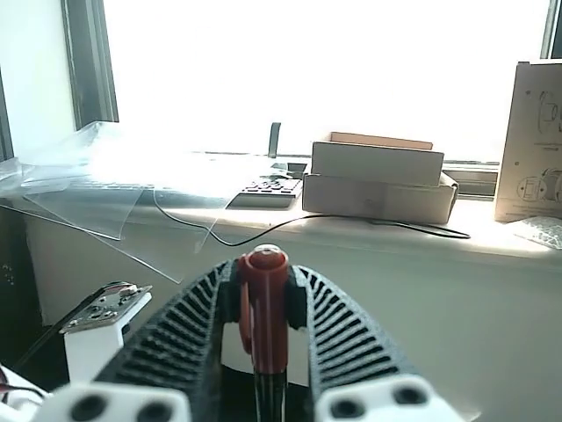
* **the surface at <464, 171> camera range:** 62 centimeters.
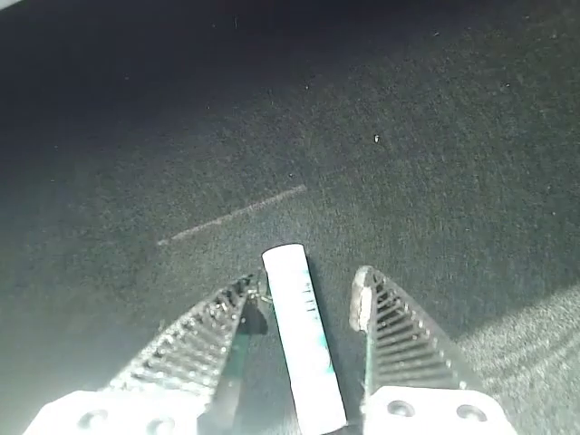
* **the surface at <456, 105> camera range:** 21 centimeters.
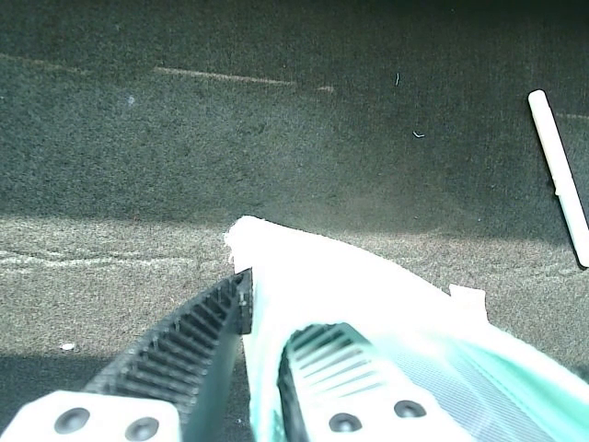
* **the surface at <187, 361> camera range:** 9 centimeters.
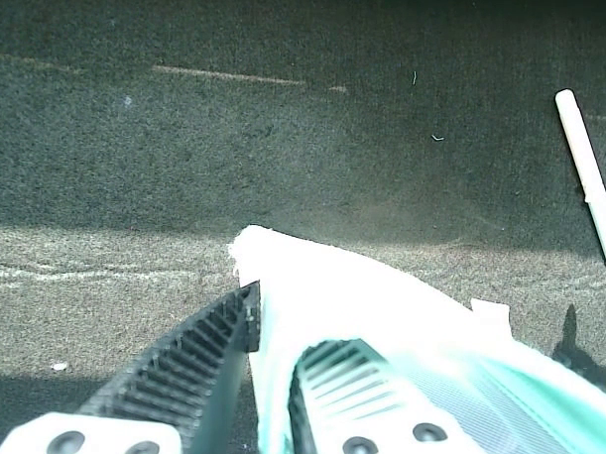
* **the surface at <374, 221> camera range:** 24 centimeters.
